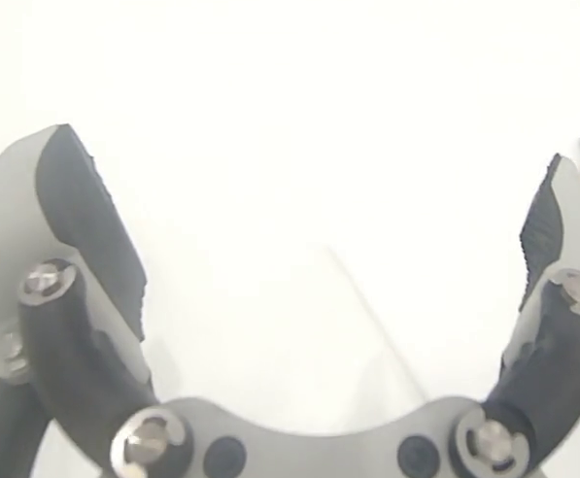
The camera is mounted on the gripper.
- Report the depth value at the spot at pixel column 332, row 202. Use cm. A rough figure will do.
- 31 cm
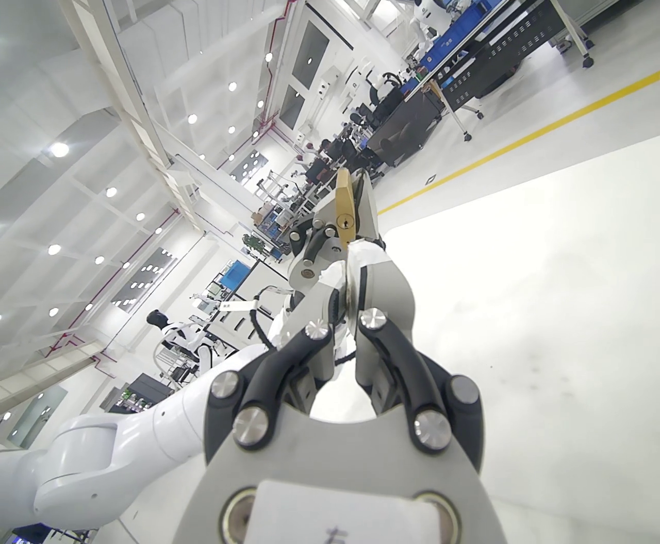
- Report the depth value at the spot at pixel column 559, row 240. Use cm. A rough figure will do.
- 30 cm
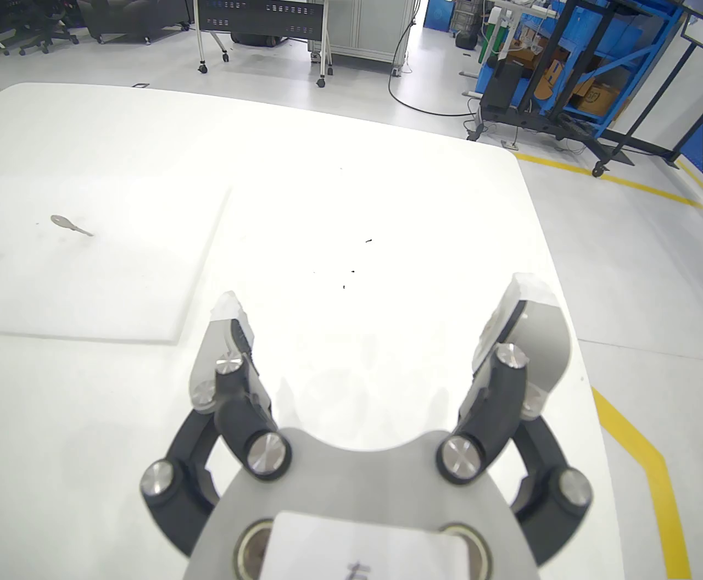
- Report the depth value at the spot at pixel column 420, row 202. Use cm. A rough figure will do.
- 32 cm
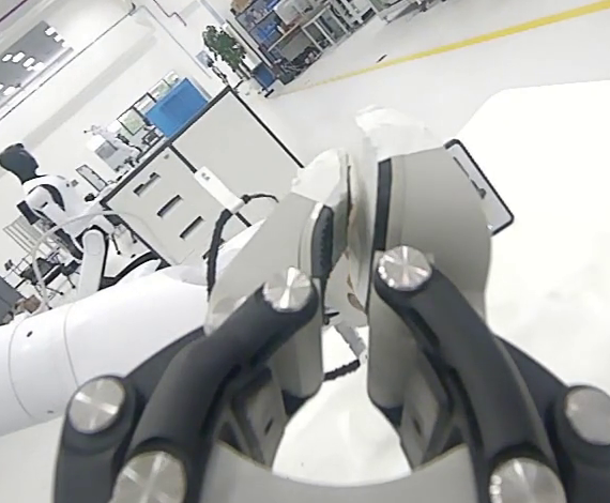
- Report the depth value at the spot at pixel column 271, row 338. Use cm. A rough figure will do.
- 8 cm
